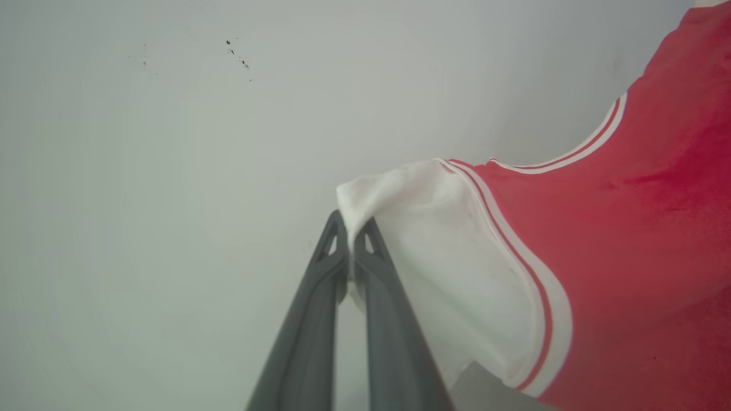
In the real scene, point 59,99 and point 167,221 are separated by 16.8 centimeters, point to point.
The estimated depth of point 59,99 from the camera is 27.1 centimeters.
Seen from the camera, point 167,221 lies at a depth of 34.0 centimeters.
